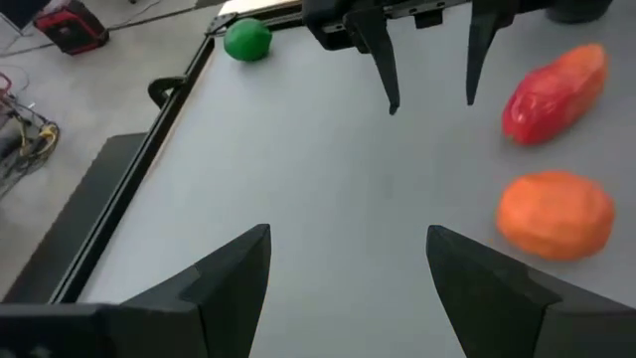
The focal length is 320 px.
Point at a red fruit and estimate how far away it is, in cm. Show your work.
Location: (557, 92)
Endpoints: (538, 69), (574, 121)
Size in pixels = √((574 − 538)² + (121 − 69)²) = 63 px
Physical size ≈ 6.1 cm
Distance = focal length × physical size ÷ size in pixels = 320 × 6.1 ÷ 63 = 31.0 cm
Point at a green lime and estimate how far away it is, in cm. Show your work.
Location: (248, 35)
Endpoints: (226, 34), (269, 45)
Size in pixels = √((269 − 226)² + (45 − 34)²) = 44 px
Physical size ≈ 8.1 cm
Distance = focal length × physical size ÷ size in pixels = 320 × 8.1 ÷ 44 = 58.9 cm
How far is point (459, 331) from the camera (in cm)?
8.8
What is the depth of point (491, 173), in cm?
32.9
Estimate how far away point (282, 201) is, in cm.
39.0
